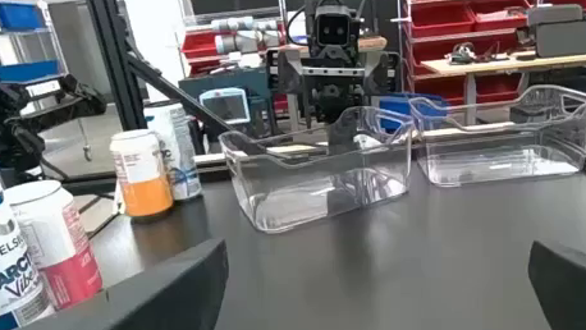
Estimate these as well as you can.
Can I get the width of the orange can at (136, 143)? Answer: About 6.4 cm.
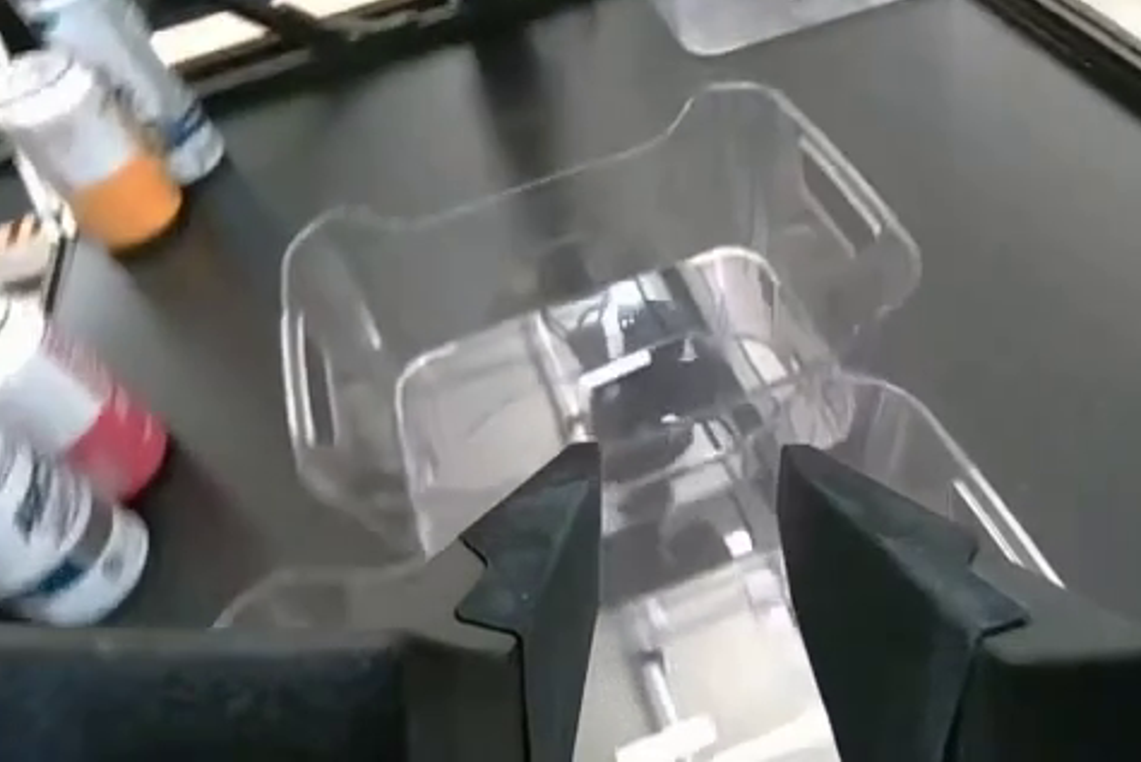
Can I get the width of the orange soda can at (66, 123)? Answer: About 6.6 cm.
